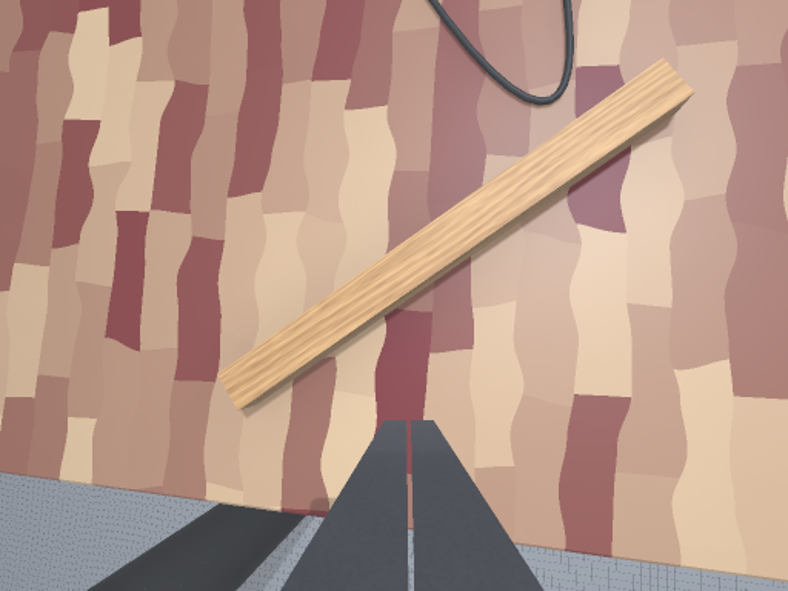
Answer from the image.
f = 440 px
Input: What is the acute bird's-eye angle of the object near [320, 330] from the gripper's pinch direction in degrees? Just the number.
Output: 33
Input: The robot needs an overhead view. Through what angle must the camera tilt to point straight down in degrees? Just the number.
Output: 12
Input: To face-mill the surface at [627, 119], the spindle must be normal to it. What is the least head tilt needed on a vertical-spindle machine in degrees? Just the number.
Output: 0
